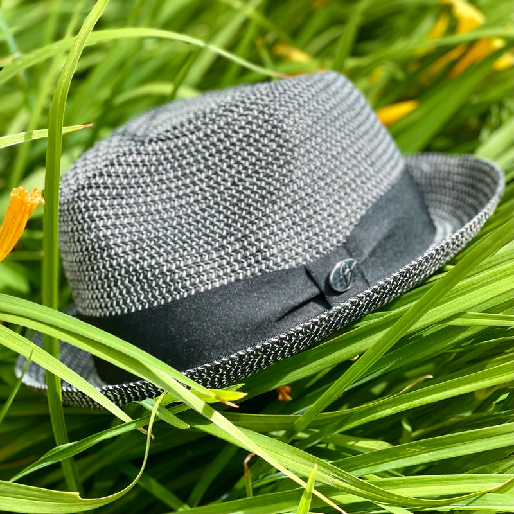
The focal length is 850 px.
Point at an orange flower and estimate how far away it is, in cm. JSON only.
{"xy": [396, 111], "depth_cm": 66.4}
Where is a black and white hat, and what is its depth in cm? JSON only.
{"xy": [252, 230], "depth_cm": 44.1}
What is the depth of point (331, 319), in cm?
42.2
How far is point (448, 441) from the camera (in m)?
0.407
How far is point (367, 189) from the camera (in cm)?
47.2
